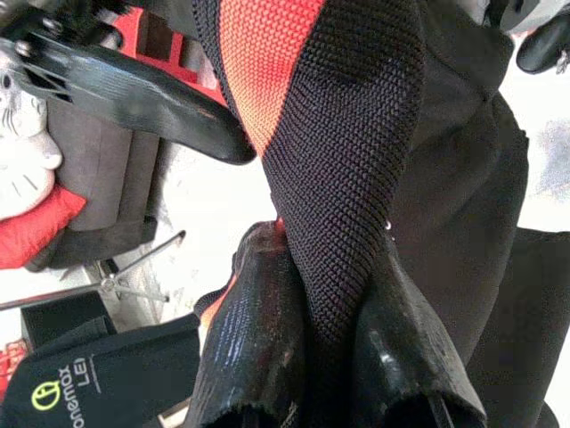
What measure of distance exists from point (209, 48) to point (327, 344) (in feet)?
0.19

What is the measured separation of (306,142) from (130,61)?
0.09 meters

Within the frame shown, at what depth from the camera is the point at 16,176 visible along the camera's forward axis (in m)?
1.18

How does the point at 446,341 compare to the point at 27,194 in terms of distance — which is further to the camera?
the point at 27,194

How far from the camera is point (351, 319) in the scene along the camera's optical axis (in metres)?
0.06

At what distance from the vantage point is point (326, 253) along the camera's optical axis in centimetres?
6.1

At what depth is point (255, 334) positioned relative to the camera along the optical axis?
53 mm

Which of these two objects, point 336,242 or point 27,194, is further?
point 27,194

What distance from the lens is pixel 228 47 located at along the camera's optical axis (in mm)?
65

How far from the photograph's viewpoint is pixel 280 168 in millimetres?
67

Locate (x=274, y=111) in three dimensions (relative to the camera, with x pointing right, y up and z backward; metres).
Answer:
(-0.003, 0.019, -0.065)

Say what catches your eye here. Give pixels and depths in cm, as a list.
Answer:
- knit fabric [339,197]: 6.0 cm

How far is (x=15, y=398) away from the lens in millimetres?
936

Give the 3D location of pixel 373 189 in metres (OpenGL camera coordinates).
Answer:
(0.014, 0.004, -0.060)

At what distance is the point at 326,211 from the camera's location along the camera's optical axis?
0.200 ft

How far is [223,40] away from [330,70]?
0.02m
